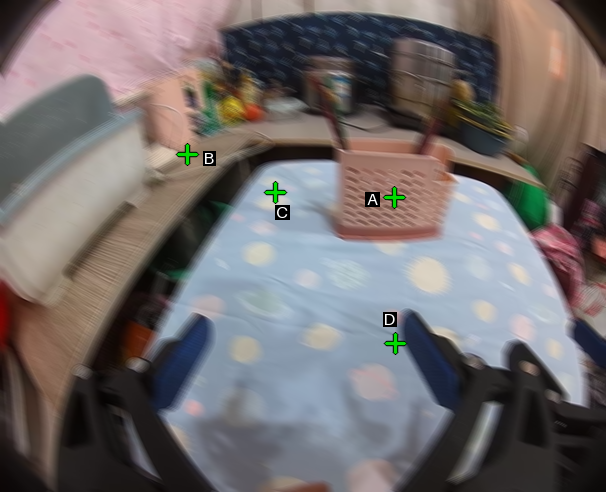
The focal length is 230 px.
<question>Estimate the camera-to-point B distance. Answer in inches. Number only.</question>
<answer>21.8</answer>
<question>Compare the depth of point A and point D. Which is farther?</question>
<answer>point A</answer>
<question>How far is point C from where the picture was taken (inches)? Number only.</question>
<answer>19.3</answer>
